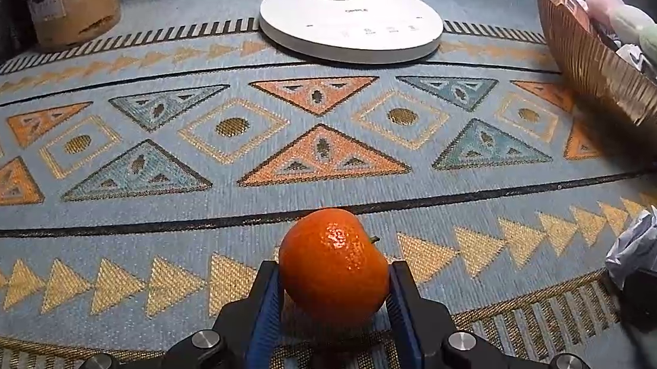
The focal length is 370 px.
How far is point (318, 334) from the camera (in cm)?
12.4
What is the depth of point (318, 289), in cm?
10.0
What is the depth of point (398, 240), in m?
0.15
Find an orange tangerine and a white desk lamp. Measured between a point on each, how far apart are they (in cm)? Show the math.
Orange tangerine: pixel (334, 265), depth ≈ 10.0 cm
White desk lamp: pixel (350, 18), depth ≈ 26.8 cm
Difference in the image plane ≈ 15.1 cm
Depth difference = 26.8 - 10.0 = 16.8 cm
Distance = √(difference in the image plane² + depth difference²) = √(15.1² + 16.8²) = 22.6 cm
